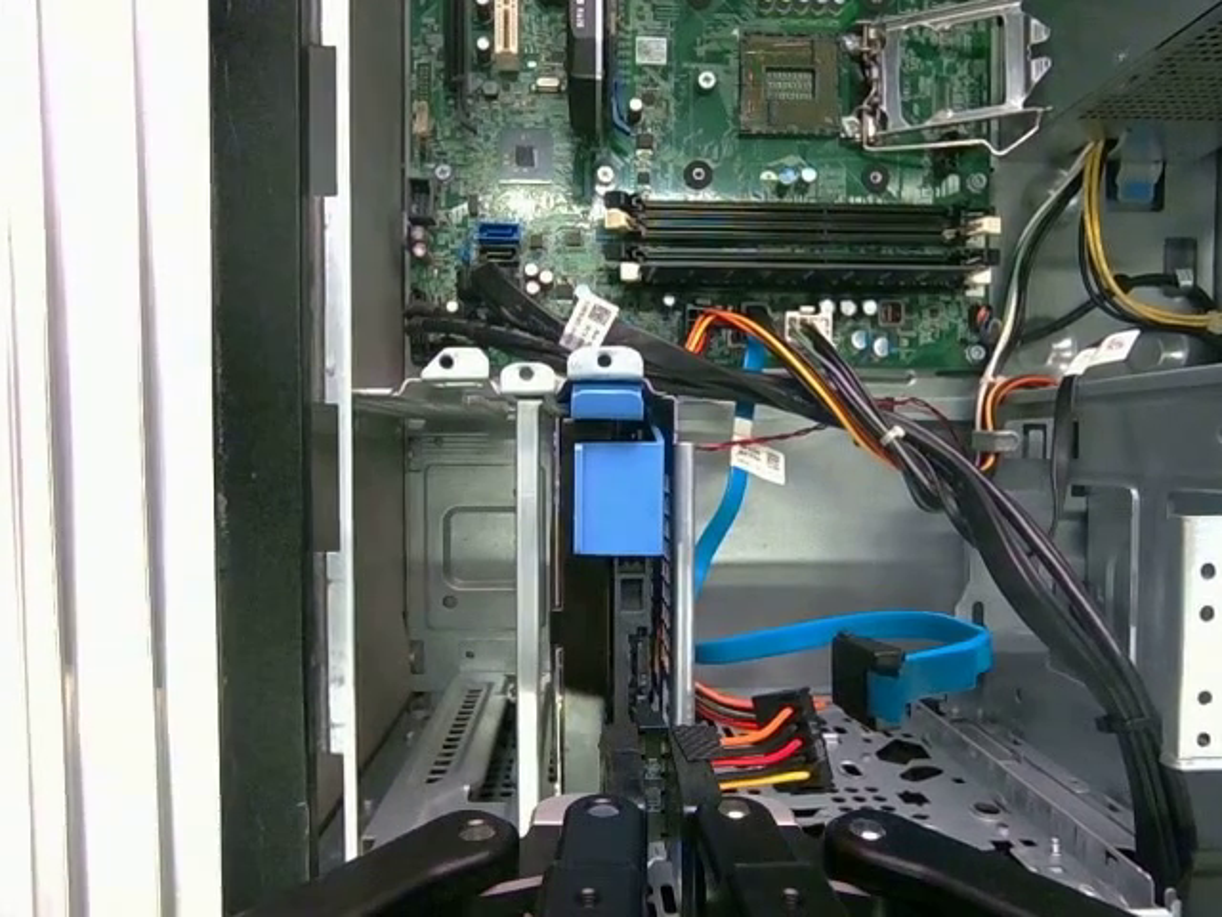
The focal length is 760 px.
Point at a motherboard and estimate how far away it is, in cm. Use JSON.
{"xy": [652, 153], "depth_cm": 31.5}
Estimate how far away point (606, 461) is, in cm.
17.6
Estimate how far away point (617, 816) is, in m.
0.11
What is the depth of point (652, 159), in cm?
31.5
